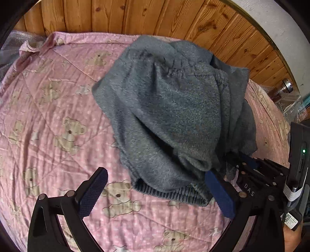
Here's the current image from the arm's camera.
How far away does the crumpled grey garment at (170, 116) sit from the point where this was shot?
0.110 meters
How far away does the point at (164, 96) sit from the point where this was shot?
0.112 meters
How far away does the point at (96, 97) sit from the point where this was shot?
0.168 meters
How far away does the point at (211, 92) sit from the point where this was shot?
0.109 meters
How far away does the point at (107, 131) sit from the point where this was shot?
0.168 meters
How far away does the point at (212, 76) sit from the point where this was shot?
0.115 meters
